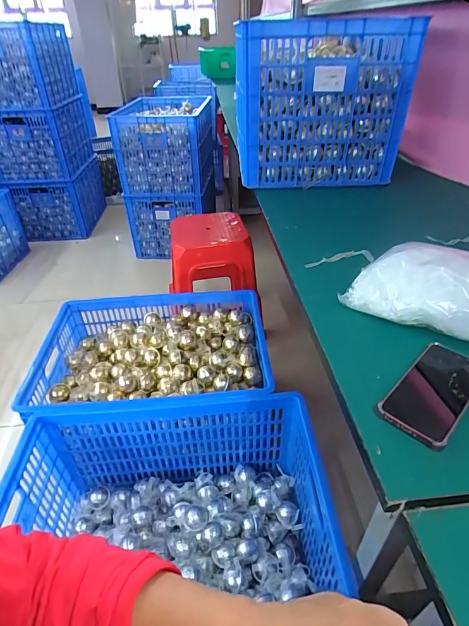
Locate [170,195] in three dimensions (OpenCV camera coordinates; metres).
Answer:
(-0.385, -0.715, 2.245)

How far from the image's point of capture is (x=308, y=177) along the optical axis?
121.6 cm

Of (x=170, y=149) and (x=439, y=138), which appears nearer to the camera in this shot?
(x=439, y=138)

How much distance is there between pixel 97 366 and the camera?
3.757 ft

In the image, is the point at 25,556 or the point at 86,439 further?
the point at 86,439

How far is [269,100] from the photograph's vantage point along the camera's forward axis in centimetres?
109.3

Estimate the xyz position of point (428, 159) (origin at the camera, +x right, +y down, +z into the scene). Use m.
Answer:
(0.818, -0.645, 1.558)

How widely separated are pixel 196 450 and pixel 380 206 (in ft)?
3.265

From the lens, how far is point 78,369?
46.91 inches

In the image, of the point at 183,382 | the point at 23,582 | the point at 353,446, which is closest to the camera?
the point at 23,582

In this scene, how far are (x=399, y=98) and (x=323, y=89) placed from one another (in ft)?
0.765

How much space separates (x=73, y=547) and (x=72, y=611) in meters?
0.043

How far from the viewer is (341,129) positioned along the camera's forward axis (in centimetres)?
114.8

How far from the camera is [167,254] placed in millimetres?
2445

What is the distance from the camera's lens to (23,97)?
2.278 metres

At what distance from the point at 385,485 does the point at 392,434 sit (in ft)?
0.212

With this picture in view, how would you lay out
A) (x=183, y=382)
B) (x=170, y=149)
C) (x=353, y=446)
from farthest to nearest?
1. (x=170, y=149)
2. (x=353, y=446)
3. (x=183, y=382)

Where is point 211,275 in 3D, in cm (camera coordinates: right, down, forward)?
(-12.4, -20.2, 198.6)

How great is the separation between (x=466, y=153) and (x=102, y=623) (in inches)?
72.33

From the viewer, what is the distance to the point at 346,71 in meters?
1.073

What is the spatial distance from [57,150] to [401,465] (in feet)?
8.724

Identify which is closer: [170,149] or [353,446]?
[353,446]

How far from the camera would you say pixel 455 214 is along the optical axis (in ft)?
4.048
